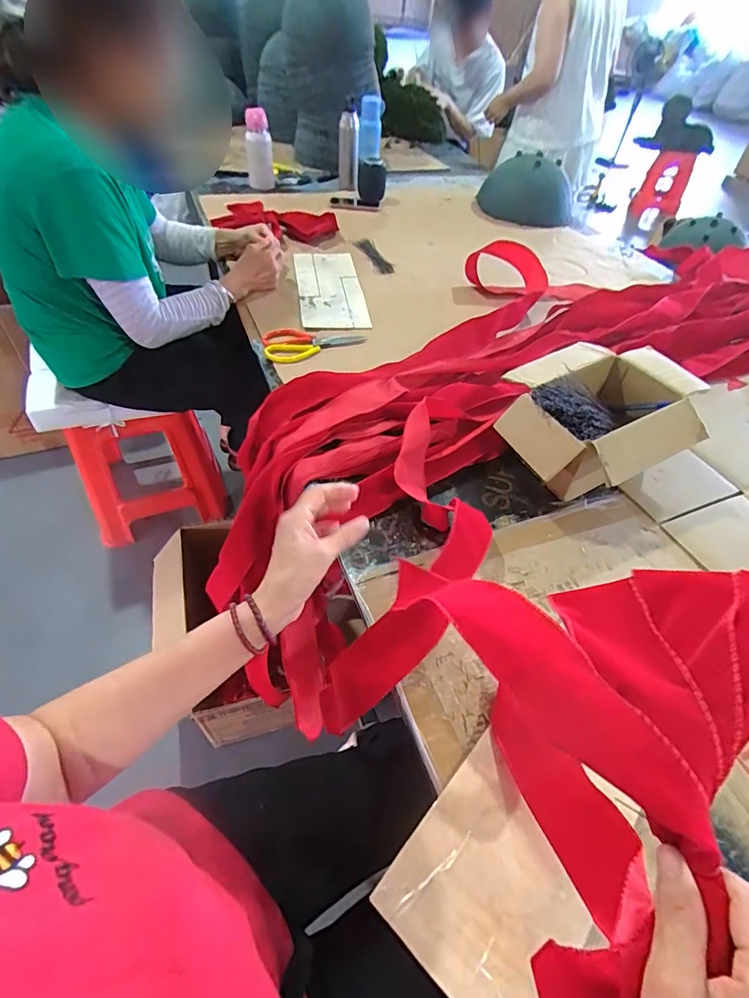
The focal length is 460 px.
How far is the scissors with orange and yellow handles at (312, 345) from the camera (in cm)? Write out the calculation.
Opposite edges: (261, 341), (365, 341)
Physical size ≈ 20.1 cm
Apparent size = 365 - 261 = 104 px
Depth = focal length × physical size / apparent size = 460 × 20.1 / 104 = 88.9 cm
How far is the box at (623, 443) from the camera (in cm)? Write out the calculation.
Opposite edges: (494, 425), (704, 425)
Physical size ≈ 31.8 cm
Apparent size = 704 - 494 = 210 px
Depth = focal length × physical size / apparent size = 460 × 31.8 / 210 = 69.7 cm
